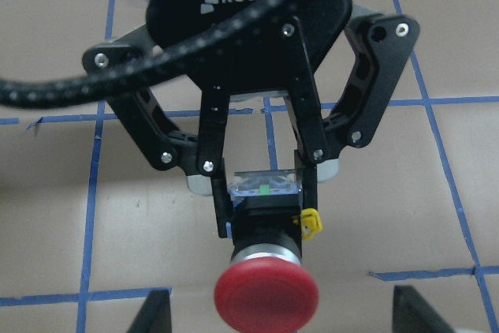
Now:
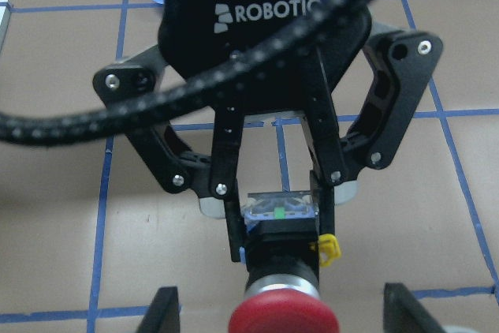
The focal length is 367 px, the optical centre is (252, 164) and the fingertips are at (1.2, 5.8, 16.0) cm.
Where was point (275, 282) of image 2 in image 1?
[258, 251]
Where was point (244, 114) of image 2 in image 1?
[230, 94]
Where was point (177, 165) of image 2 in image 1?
[166, 143]
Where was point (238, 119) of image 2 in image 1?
[224, 98]
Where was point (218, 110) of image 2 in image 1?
[205, 90]
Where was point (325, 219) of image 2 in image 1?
[308, 196]
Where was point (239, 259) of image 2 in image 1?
[226, 234]
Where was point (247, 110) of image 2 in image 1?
[233, 90]
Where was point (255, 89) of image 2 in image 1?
[239, 66]
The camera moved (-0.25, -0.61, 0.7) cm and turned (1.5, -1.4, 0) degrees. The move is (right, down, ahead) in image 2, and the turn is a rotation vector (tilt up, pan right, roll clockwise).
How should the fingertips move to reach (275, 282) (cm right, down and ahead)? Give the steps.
In image 1: (258, 251)
Lens distortion: small
Corrected for the turn = (258, 251) rotated by (-1.5, 1.4, 0) degrees = (267, 261)
Parallax in y = 261 - 282 = -21 px
Pixels from centre = 261 - 164 = 97 px
Depth = (focal length * move down - pixels from centre * move ahead) / parallax = (367 * (-0.61) - 97 * 0.7) / (-21) = (-223.87 - 67.9) / (-21) = -291.77 / (-21) = 13.9 cm
Right of the camera = (x - centre x) * depth / focal length = (275 - 252) * 13.9 / 367 = 0.9 cm
Down from the camera = (y - centre y) * depth / focal length = (282 - 164) * 13.9 / 367 = 4.5 cm
From the fingertips = (right, down, depth) - fingertips = (0.9, 4.5, 13.9) - (1.2, 5.8, 16.0) = (-0.3, -1.3, -2.1) cm
Between the fingers? maybe
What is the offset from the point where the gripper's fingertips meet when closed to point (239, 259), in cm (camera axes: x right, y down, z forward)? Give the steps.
In image 1: (226, 234)
Lens distortion: small
Corrected for the turn = (226, 234) rotated by (-1.5, 1.4, 0) degrees = (235, 244)
Parallax in y = 244 - 259 = -15 px
Pixels from centre = 244 - 164 = 80 px
Depth = (focal length * move down - pixels from centre * move ahead) / parallax = (367 * (-0.61) - 80 * 0.7) / (-15) = (-223.87 - 56) / (-15) = -279.87 / (-15) = 18.7 cm
Right of the camera = (x - centre x) * depth / focal length = (239 - 252) * 18.7 / 367 = -0.7 cm
Down from the camera = (y - centre y) * depth / focal length = (259 - 164) * 18.7 / 367 = 4.8 cm
From the fingertips = (right, down, depth) - fingertips = (-0.7, 4.8, 18.7) - (1.2, 5.8, 16.0) = (-1.9, -1.0, 2.7) cm
Between the fingers? no
